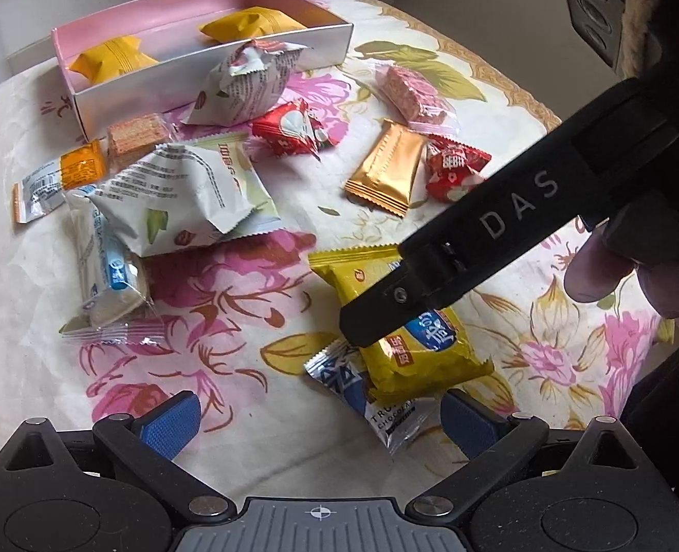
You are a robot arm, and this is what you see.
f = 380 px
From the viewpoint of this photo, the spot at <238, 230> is 8.1 inches away.
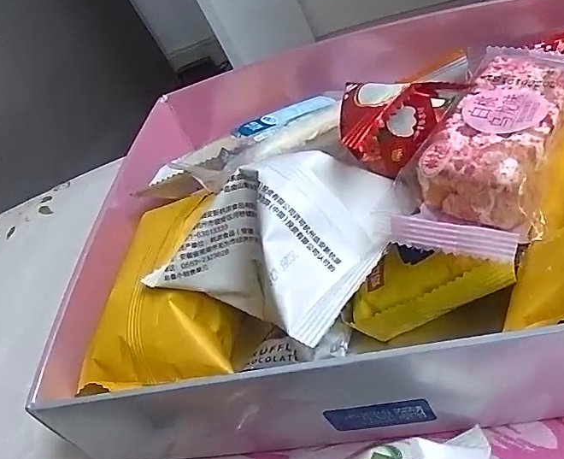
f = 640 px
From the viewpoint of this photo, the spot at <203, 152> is 12.3 inches away.
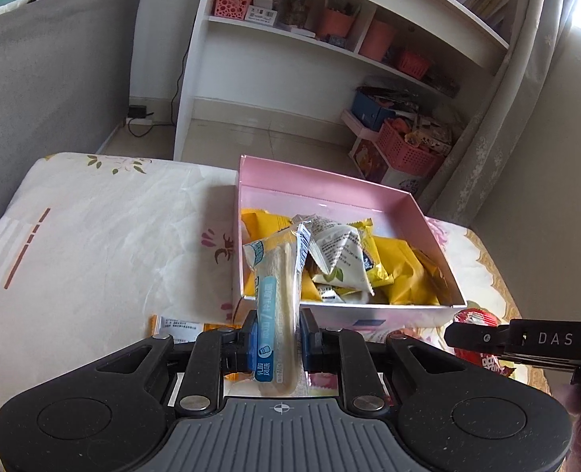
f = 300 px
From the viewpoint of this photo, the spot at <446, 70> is 37.8 inches away.
